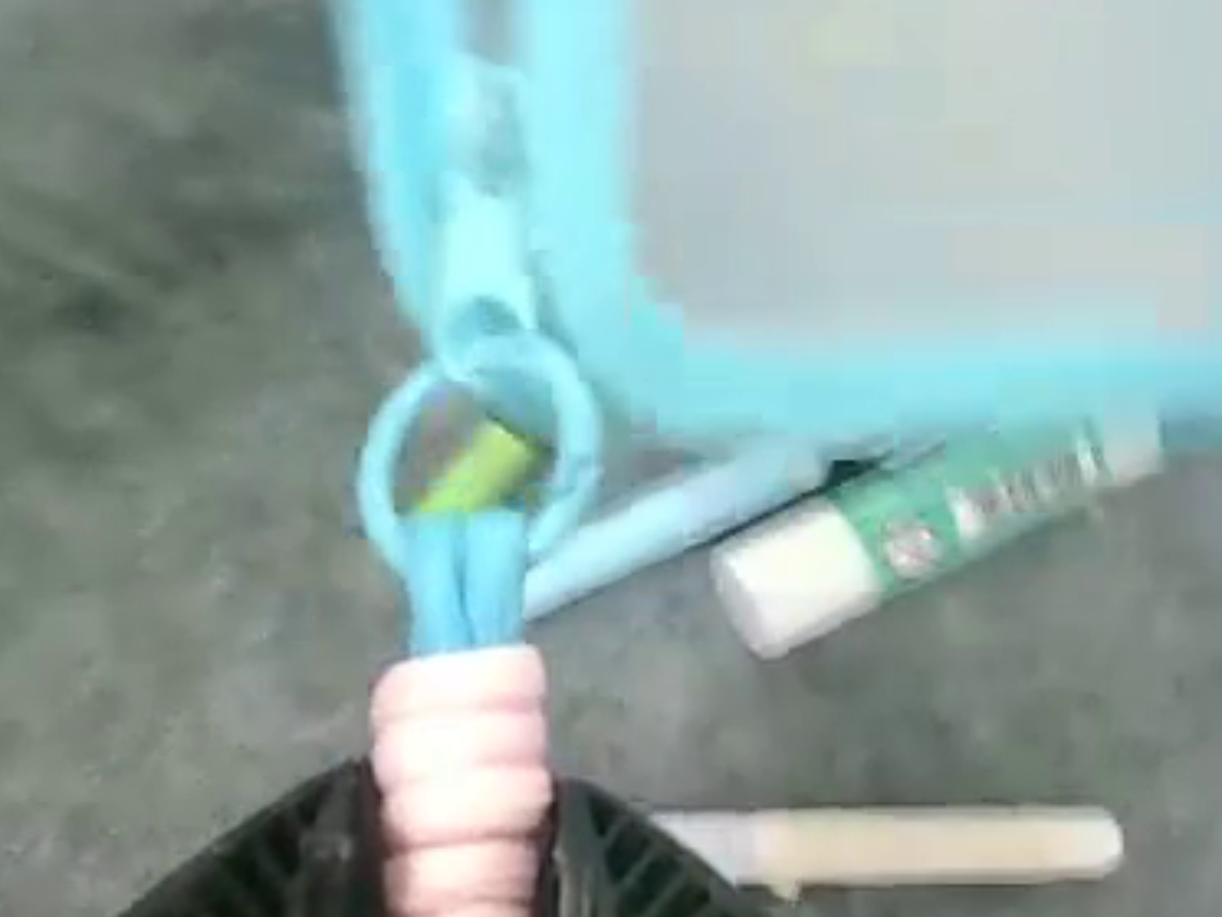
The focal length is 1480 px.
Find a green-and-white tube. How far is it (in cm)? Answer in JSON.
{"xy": [954, 530], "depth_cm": 25.3}
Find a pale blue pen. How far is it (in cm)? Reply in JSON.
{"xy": [675, 507], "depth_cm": 25.8}
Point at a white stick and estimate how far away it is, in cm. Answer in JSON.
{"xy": [888, 849], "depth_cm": 26.6}
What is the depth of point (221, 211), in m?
0.247
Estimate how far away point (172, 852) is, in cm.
24.9
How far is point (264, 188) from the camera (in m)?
0.248
